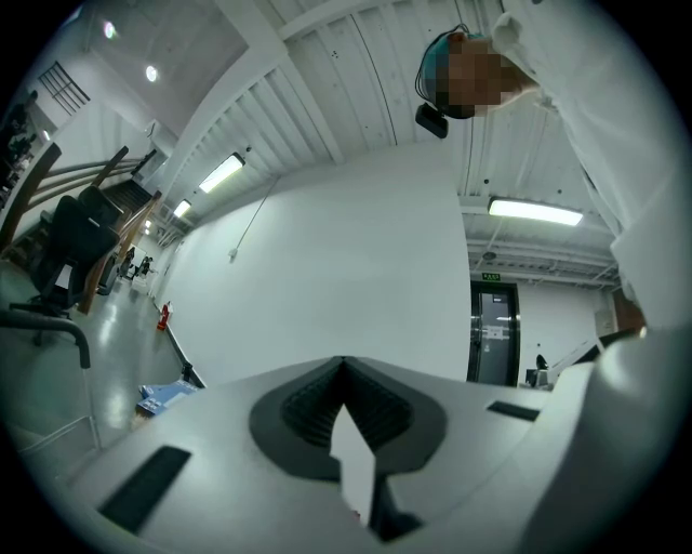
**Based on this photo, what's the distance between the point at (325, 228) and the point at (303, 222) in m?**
0.26m.

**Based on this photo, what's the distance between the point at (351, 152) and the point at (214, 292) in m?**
1.99m.

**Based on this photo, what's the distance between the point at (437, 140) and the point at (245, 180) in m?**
2.51m.

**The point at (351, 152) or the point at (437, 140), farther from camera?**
The point at (351, 152).

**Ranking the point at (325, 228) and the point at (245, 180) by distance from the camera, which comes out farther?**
The point at (245, 180).

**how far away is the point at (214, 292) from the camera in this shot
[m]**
1.34m.

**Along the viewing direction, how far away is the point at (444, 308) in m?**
0.62m.

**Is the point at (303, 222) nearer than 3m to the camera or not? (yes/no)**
Yes.

